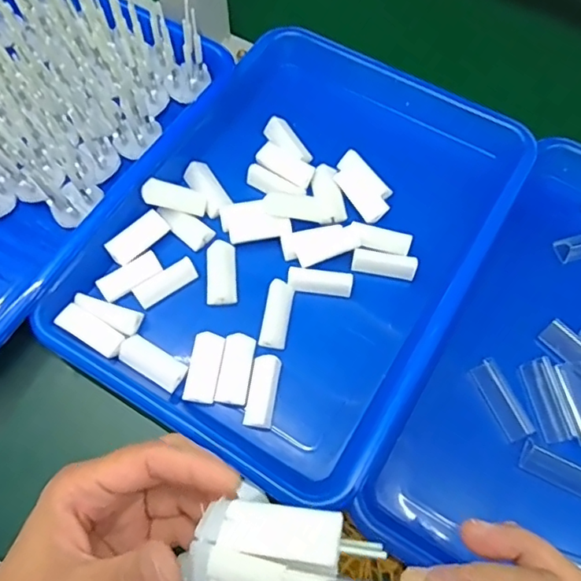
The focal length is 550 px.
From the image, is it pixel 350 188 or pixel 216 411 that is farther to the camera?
pixel 350 188

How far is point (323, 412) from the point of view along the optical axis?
1.229 ft

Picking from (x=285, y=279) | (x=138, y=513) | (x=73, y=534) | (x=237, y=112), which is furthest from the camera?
(x=237, y=112)

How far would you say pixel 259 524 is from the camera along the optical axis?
21.7 cm

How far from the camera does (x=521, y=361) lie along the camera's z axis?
383mm

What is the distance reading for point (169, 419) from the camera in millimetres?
372

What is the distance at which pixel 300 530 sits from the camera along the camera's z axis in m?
0.21

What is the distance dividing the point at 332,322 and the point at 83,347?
174 millimetres

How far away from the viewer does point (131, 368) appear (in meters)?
0.37

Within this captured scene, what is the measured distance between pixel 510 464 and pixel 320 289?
171 mm

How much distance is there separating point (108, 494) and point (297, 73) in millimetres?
371

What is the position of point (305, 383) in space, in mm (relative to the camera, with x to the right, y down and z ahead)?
(10, 65, 389)

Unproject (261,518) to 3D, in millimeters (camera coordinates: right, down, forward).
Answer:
(-11, 90, 219)

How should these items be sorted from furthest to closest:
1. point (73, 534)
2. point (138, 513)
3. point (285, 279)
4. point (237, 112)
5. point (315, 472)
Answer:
point (237, 112) → point (285, 279) → point (315, 472) → point (138, 513) → point (73, 534)

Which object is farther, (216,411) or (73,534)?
(216,411)

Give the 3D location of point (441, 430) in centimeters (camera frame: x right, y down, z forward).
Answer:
(10.0, 9.3, 36.9)

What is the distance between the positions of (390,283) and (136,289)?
0.18m

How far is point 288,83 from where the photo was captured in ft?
1.57

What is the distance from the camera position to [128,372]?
1.224ft

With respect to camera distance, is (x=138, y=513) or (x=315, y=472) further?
(x=315, y=472)

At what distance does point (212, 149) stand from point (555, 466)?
1.116ft

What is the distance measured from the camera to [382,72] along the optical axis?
46.1 centimetres

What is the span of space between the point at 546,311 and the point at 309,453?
0.20 metres
